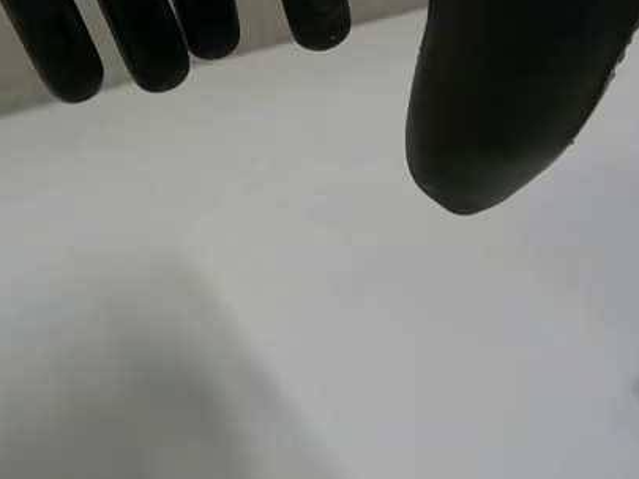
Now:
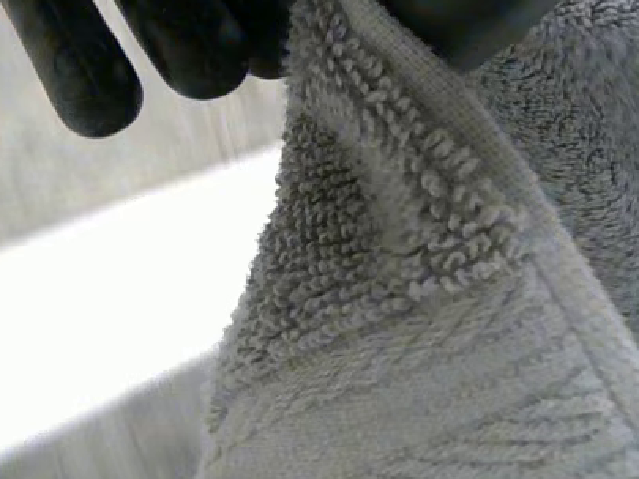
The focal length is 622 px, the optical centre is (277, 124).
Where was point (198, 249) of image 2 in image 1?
[228, 123]
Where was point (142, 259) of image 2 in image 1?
[169, 129]
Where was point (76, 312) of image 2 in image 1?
[96, 172]
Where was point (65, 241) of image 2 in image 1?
[90, 109]
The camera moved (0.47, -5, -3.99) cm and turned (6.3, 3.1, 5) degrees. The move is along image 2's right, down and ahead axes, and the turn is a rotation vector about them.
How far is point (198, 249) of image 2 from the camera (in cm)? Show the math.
Same point in image 1: (228, 123)
Lens distortion: small
With the camera's turn undone = (228, 123) rotated by (-6.3, -3.1, -5) degrees = (197, 198)
Disparity in y = 198 − 249 = -51 px
Pixels from centre = 198 − 124 = 74 px
Depth = (focal length × move down − pixels from centre × move ahead) ÷ disparity = (622 × (-5) − 74 × (-3.99)) ÷ (-51) = (-3110 − (-295.26)) ÷ (-51) = -2814.74 ÷ (-51) = 55.2 cm
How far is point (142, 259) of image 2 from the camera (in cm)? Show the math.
Same point in image 1: (169, 129)
Lens distortion: small
With the camera's turn undone = (169, 129) rotated by (-6.3, -3.1, -5) degrees = (137, 209)
Disparity in y = 209 − 259 = -50 px
Pixels from centre = 209 − 124 = 85 px
Depth = (focal length × move down − pixels from centre × move ahead) ÷ disparity = (622 × (-5) − 85 × (-3.99)) ÷ (-50) = (-3110 − (-339.15)) ÷ (-50) = -2770.85 ÷ (-50) = 55.4 cm
